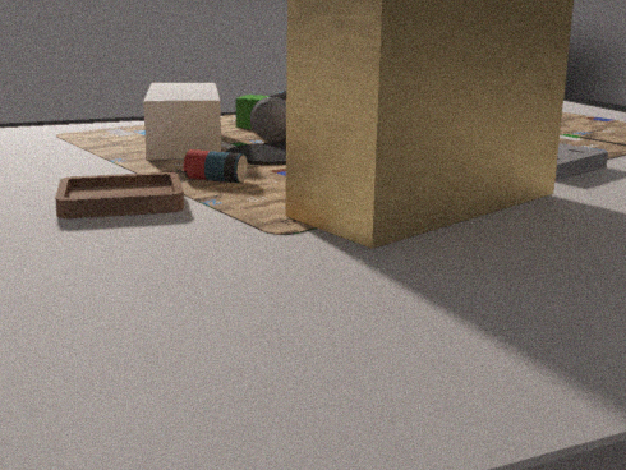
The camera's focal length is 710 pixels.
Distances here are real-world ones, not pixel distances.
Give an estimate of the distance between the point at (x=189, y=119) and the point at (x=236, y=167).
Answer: about 12 cm
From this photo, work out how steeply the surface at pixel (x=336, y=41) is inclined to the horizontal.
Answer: about 90°
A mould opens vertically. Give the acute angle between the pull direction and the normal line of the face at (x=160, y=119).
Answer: about 90°
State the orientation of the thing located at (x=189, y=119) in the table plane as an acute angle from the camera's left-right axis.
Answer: about 80°
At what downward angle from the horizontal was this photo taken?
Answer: about 19°
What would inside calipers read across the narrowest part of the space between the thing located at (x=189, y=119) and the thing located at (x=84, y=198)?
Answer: about 11 cm
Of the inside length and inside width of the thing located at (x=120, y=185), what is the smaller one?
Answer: about 6 cm
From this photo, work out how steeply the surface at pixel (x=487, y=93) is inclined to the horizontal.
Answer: about 90°
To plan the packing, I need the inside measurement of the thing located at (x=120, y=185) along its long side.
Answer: about 8 cm
